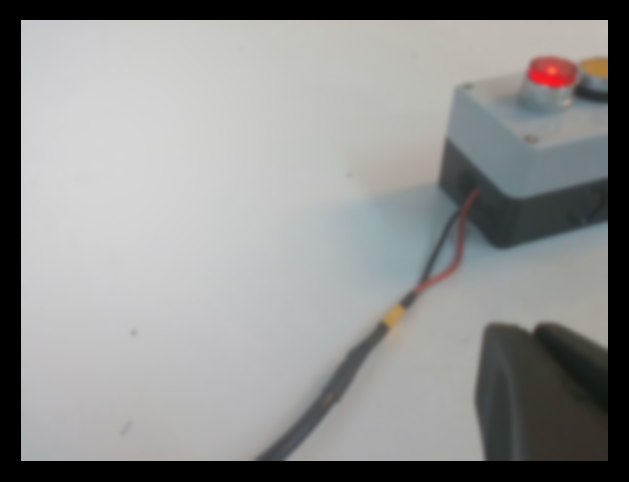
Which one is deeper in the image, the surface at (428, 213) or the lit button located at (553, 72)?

The surface at (428, 213)

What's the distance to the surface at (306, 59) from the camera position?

0.507 m

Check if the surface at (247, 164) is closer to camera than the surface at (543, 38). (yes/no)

Yes

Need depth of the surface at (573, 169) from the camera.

0.286 m

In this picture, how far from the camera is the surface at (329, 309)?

0.285 m

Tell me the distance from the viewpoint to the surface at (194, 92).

0.465 m

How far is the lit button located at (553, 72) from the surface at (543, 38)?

0.279 m

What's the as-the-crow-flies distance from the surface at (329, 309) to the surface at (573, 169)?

0.143 m

